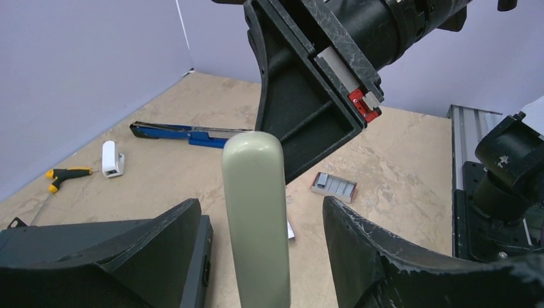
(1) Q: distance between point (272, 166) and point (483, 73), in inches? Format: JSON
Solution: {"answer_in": 26}
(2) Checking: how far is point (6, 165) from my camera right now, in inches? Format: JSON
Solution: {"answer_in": 19}
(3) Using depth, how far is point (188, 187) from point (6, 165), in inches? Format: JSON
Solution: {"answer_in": 13}
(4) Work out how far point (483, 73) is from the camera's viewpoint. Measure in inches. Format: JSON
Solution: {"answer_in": 22}
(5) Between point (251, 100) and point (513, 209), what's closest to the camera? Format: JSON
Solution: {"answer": "point (513, 209)"}
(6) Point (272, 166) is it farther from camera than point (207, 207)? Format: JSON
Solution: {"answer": false}
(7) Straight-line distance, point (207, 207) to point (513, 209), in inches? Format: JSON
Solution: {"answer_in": 17}
